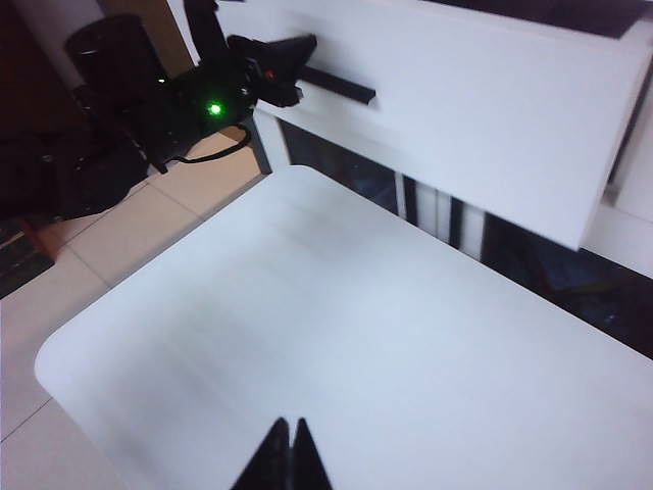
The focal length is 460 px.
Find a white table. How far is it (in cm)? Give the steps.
Position in the image: (307, 327)
Edge pixels: (60, 328), (594, 328)
Apparent size = 594 - 60 = 534 px
Actual size ≈ 64.5 cm
Distance = focal length × actual size / apparent size = 460 × 64.5 / 534 = 55.6 cm
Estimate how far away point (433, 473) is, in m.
0.430
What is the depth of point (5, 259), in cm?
165.8
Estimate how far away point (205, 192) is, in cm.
192.7
